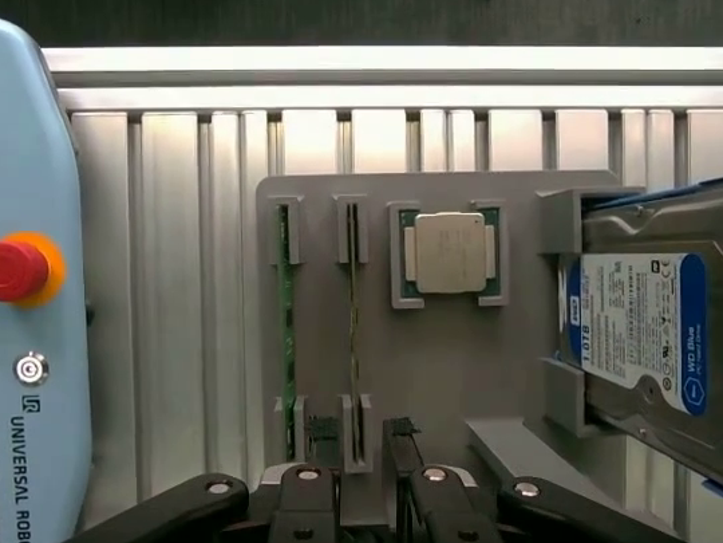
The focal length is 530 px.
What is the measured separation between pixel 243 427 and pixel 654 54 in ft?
1.071

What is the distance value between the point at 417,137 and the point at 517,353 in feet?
0.453

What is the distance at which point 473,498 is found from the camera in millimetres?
104

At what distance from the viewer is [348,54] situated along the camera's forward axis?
303mm

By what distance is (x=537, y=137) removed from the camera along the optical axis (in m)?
0.312

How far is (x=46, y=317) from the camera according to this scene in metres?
0.255

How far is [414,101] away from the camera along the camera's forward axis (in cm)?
30.6

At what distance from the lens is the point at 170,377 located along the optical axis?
299mm

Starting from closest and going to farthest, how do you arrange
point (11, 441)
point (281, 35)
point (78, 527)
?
1. point (11, 441)
2. point (78, 527)
3. point (281, 35)

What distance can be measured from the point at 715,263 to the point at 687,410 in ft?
0.185

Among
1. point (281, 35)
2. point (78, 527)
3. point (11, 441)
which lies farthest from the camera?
point (281, 35)

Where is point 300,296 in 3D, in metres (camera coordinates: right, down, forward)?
(-0.034, 0.014, 0.295)

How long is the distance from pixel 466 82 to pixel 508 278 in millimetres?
117

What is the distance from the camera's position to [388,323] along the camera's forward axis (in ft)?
0.979

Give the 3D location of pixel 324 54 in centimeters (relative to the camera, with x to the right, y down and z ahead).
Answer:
(-2.1, -12.5, 30.2)

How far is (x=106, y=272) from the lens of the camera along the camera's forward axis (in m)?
0.293

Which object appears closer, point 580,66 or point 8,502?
point 8,502

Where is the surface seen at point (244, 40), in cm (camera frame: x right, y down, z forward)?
(-25.4, -49.8, 112.2)

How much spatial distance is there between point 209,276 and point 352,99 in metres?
0.131

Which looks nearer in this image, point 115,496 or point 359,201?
point 359,201

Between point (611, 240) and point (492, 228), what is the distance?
6.3cm

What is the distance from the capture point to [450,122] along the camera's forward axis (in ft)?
1.016

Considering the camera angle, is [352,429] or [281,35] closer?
[352,429]
